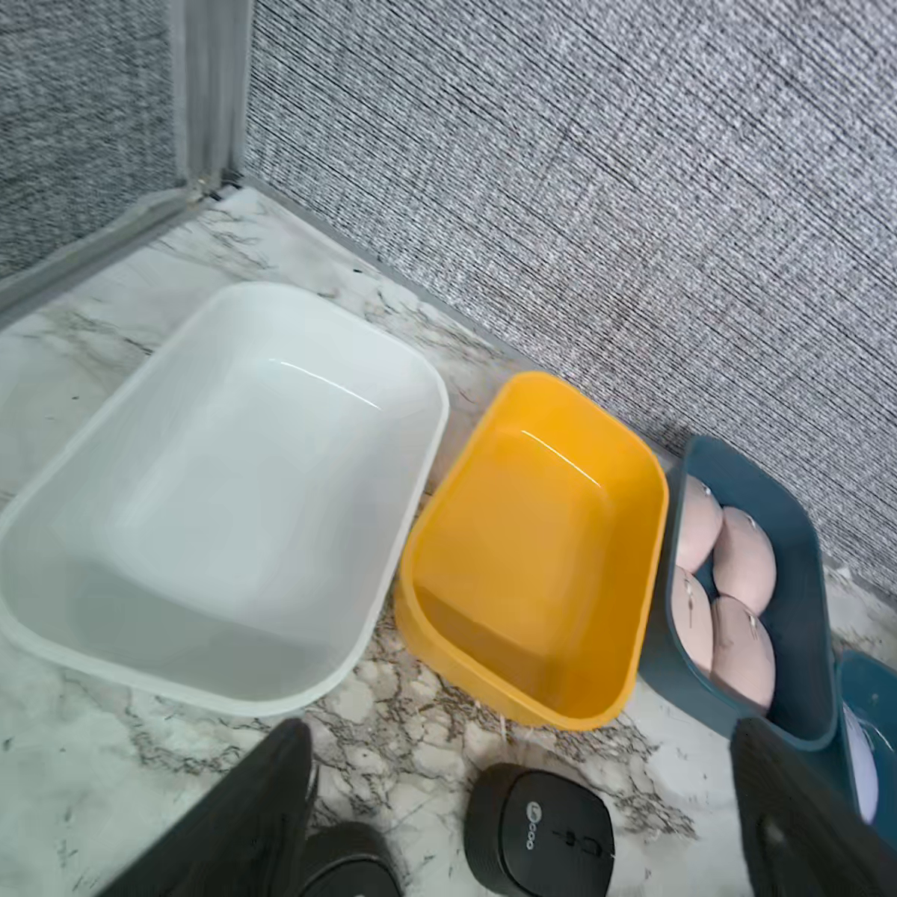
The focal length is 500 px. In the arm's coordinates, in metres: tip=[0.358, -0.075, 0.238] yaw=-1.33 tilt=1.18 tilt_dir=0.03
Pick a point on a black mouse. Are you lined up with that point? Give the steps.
Black mouse: pixel (536, 834)
Going straight down, the gripper lands at: (306, 822)
Gap right in the image ≈ 0.114 m
Gap up in the image ≈ -0.003 m
Image right, in the arm's axes = (cos(yaw), sin(yaw)) = (cos(-1.33), sin(-1.33)) = (0.238, -0.971)
Image up, in the arm's axes = (-sin(yaw), cos(yaw)) = (0.971, 0.238)
Move = gap right × image right + gap up × image up = 0.114 × (0.238, -0.971) + (-0.003) × (0.971, 0.238) = (0.024, -0.111) m
Target = tip + move = (0.358, -0.075) + (0.024, -0.111) = (0.382, -0.186) m
Distance to move = √(0.024² + (-0.111)²) = 0.114 m
Lined up (within 0.02 m)? 0.114 ≥ 0.02, so no
